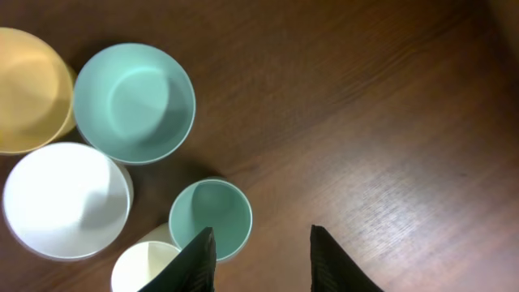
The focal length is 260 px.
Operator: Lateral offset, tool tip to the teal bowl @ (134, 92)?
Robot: 14.3 centimetres to the left
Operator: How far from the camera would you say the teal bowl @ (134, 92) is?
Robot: 30.2 centimetres
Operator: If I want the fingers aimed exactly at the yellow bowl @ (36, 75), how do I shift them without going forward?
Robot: 24.6 centimetres to the left, 2.1 centimetres up
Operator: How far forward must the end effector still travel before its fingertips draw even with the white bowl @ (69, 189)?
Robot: 17.8 centimetres
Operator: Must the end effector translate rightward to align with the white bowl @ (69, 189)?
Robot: no
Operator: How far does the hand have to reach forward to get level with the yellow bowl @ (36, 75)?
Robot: 22.2 centimetres
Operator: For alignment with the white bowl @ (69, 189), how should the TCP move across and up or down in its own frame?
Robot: 21.7 centimetres to the left, 10.0 centimetres down
